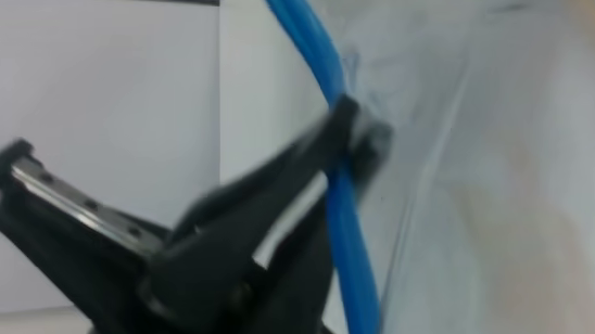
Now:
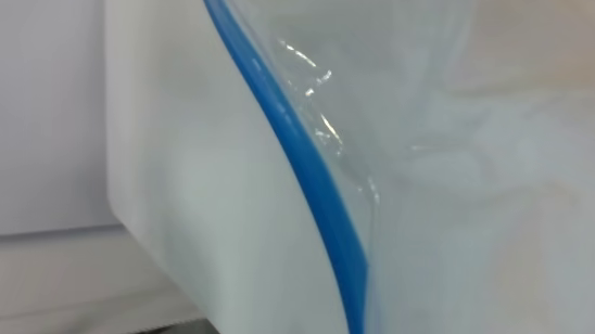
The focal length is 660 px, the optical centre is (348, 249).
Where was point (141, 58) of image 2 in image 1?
[252, 138]
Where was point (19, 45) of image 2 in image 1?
[144, 128]
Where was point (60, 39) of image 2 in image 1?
[180, 122]
